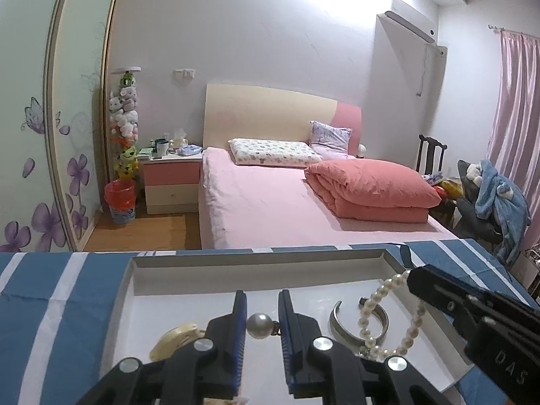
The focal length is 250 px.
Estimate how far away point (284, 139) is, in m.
2.02
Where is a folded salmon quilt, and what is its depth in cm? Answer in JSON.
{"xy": [375, 189], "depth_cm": 107.9}
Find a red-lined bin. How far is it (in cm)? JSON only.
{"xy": [120, 199], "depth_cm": 154.3}
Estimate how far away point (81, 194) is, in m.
1.31
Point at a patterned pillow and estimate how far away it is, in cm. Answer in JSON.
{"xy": [272, 152], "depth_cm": 167.8}
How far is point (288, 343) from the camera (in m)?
0.08
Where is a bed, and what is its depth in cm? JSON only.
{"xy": [264, 201], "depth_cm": 119.7}
